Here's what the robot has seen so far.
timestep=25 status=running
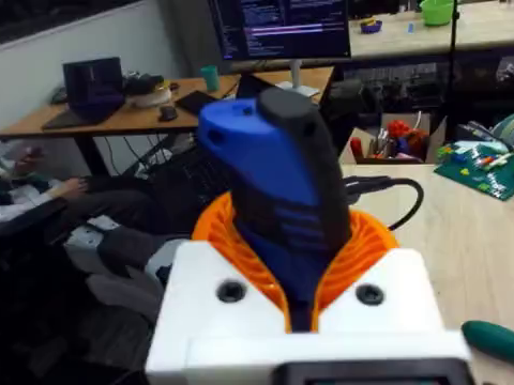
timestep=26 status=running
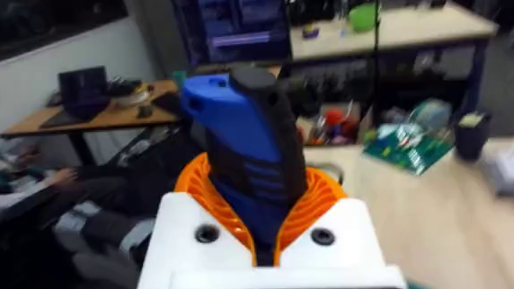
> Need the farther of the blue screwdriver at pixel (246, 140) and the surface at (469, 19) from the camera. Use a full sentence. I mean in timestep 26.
Of the blue screwdriver at pixel (246, 140) and the surface at (469, 19), the more distant from the viewpoint is the surface at (469, 19).
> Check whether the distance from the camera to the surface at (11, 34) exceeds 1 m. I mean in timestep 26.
Yes.
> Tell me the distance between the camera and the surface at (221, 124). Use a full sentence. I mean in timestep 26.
The z-distance from the camera to the surface at (221, 124) is 0.16 m.
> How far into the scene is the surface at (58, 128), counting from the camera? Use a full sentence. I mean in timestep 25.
Measured from the camera, the surface at (58, 128) is 1.85 m away.
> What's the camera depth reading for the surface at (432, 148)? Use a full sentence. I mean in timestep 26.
The surface at (432, 148) appears at a camera distance of 0.84 m.
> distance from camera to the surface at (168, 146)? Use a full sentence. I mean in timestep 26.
The surface at (168, 146) appears at a camera distance of 1.10 m.
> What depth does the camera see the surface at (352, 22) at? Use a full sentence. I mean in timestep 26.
Seen from the camera, the surface at (352, 22) lies at a depth of 2.36 m.
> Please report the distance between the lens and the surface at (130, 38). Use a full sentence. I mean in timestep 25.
From the lens, the surface at (130, 38) is about 3.04 m away.
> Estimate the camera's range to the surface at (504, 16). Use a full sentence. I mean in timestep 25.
The estimated depth of the surface at (504, 16) from the camera is 2.12 m.
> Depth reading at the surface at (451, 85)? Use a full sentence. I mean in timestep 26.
Measured from the camera, the surface at (451, 85) is 1.84 m away.
